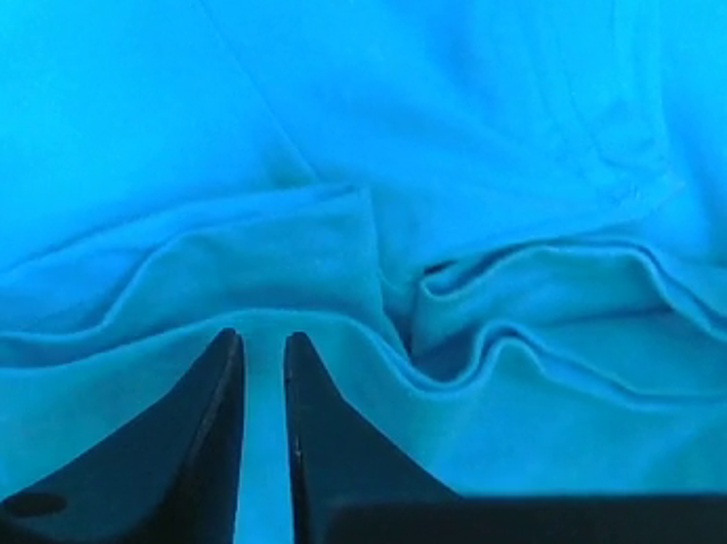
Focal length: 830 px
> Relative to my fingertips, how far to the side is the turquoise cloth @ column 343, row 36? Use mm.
Maybe 17 mm right.
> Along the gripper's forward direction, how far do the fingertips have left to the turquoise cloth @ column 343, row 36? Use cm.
6.7 cm from the fingertips.
